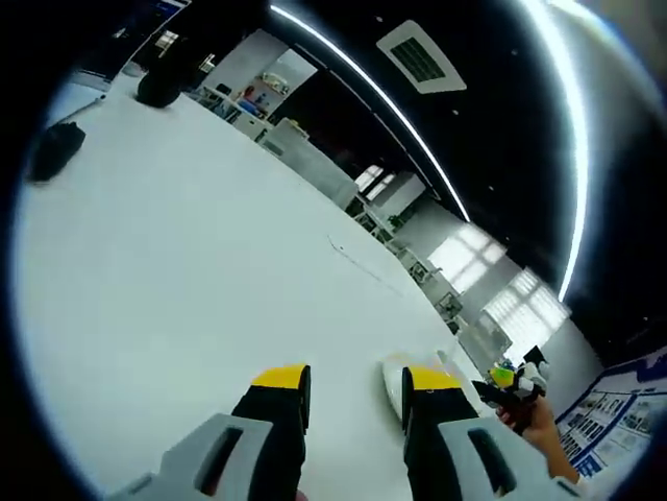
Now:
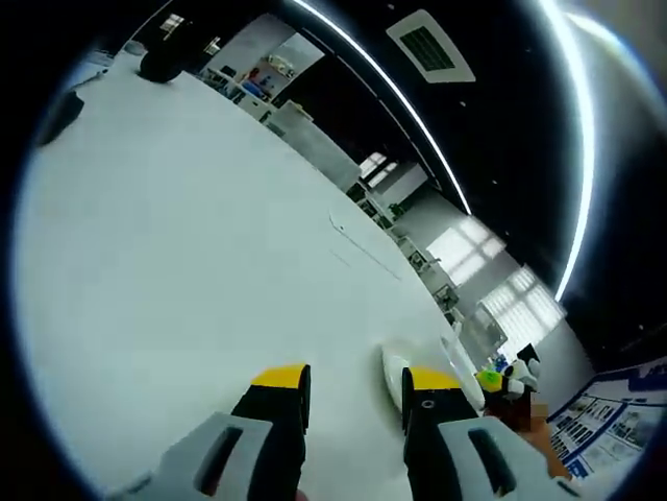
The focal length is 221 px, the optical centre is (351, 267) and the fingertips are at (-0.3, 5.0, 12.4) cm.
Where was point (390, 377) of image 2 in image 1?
[391, 389]
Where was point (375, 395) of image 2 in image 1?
[377, 405]
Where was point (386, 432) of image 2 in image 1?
[387, 439]
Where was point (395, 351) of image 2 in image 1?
[395, 363]
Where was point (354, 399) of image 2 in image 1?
[356, 408]
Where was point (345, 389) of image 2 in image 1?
[347, 402]
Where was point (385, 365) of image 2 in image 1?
[385, 378]
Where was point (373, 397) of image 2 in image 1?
[375, 407]
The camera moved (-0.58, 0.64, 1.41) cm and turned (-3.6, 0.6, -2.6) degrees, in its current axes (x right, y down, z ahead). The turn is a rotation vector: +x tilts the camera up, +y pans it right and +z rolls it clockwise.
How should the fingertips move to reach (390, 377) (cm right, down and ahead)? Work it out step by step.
In image 1: (391, 389)
Lens distortion: too large to triangulate
Estimated depth ~ 20.4 cm
Right of the camera ~ 4.1 cm
Down from the camera ~ 11.2 cm
Offset = (right, down, depth) - fingertips = (4.1, 11.2, 20.4) - (-0.3, 5.0, 12.4) = (4.4, 6.2, 8.0) cm
If I closed now, would that point be between the fingertips? no
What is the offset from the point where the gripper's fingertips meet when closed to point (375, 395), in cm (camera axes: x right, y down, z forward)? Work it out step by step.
In image 1: (377, 405)
Lens distortion: too large to triangulate
Estimated depth ~ 18.5 cm
Right of the camera ~ 2.4 cm
Down from the camera ~ 12.1 cm
Offset = (right, down, depth) - fingertips = (2.4, 12.1, 18.5) - (-0.3, 5.0, 12.4) = (2.7, 7.1, 6.1) cm
If I closed now, would that point be between the fingertips? no
